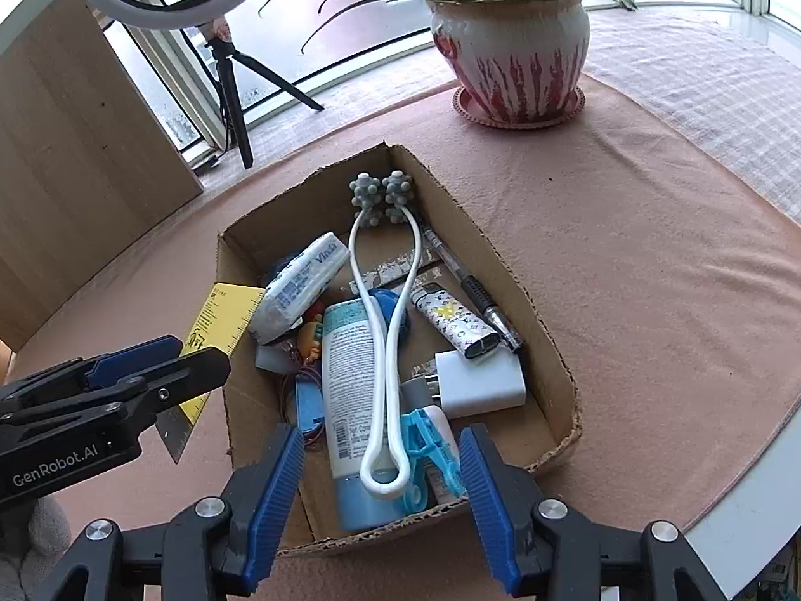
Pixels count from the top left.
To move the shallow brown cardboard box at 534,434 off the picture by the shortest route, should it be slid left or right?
right
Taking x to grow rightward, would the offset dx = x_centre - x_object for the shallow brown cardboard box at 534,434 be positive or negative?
negative
